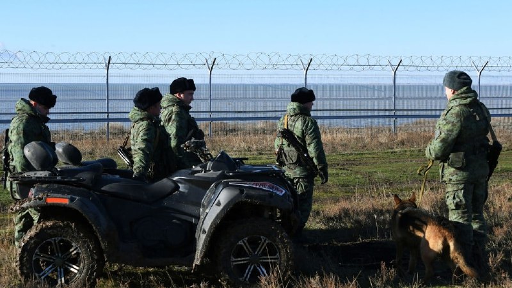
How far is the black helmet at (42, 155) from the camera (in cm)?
617.6
